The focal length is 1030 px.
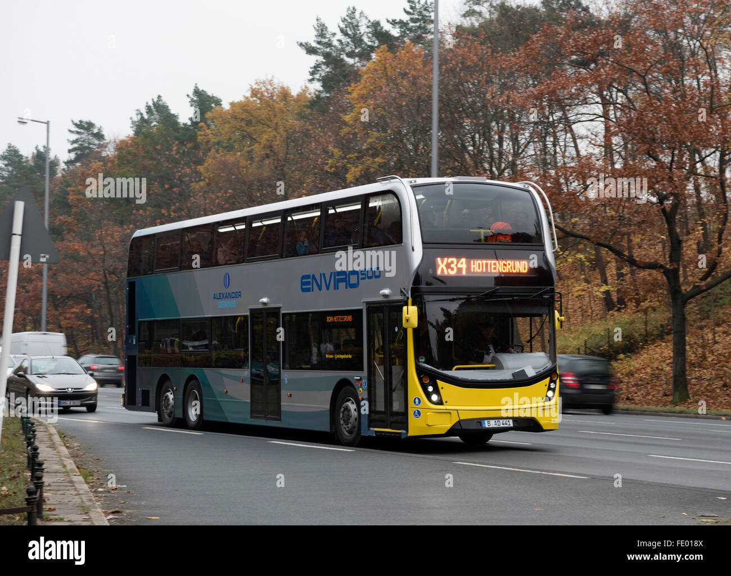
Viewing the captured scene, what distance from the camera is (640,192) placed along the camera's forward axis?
2886 centimetres

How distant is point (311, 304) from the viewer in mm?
18391

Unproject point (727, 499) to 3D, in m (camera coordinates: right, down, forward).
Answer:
(3.74, 2.18, 10.67)

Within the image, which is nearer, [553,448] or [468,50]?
[553,448]

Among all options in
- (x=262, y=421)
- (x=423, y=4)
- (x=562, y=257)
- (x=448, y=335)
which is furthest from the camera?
(x=423, y=4)

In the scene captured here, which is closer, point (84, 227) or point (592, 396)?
point (592, 396)

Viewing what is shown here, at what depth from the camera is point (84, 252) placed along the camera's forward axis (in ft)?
216

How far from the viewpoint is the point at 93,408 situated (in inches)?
1177

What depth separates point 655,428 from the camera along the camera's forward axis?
22.8 metres

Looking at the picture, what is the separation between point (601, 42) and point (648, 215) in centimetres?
529

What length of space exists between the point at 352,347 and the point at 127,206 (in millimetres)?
63785

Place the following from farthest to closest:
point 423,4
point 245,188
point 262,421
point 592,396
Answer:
point 423,4
point 245,188
point 592,396
point 262,421

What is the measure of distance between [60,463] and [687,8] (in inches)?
899

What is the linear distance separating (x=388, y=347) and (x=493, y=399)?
1.85 meters

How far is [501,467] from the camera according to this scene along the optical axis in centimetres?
1393

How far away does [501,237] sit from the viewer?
16.4 metres

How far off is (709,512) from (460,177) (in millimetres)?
8341

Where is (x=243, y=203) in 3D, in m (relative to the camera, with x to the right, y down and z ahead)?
(-6.27, -4.31, 53.09)

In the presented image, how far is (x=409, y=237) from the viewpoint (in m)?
15.8

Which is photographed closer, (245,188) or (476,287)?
(476,287)

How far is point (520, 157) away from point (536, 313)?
74.9 feet

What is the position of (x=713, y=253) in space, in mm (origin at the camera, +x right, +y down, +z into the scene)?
(10223, -1015, 30375)

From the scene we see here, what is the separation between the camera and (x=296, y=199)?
1912 cm
